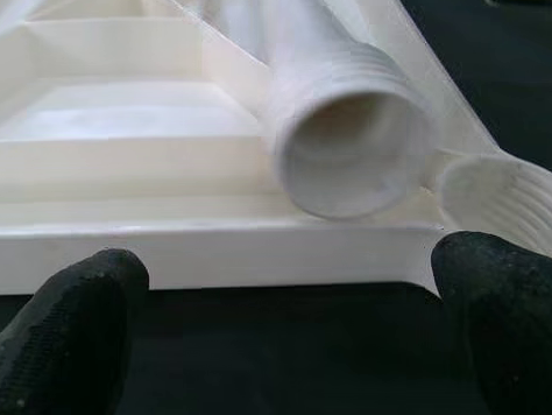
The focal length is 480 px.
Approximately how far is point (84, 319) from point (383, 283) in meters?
0.113

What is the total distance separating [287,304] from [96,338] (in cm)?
9.5

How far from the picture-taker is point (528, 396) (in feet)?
0.225

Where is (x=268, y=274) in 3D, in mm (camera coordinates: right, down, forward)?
(-3, 21, 153)

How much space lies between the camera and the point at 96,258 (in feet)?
0.294

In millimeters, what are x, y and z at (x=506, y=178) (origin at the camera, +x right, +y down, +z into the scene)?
(73, -9, 153)

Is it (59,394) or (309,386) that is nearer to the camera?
(59,394)

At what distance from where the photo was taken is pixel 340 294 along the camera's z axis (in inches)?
6.48

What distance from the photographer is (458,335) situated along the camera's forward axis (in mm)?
90

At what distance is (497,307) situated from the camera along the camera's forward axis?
0.076m

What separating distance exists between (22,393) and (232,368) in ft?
0.299

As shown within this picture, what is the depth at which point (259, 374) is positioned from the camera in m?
0.143

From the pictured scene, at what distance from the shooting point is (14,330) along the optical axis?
6.4cm

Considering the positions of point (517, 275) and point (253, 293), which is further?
point (253, 293)

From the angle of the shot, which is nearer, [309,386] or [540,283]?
[540,283]

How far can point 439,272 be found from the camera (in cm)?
9.7

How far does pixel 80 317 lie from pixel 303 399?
3.43 inches

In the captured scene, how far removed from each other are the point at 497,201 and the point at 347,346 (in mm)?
67

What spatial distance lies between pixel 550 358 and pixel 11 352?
72 millimetres

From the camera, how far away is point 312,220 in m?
0.140

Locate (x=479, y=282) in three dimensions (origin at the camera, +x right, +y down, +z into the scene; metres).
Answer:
(0.034, 0.013, 0.081)
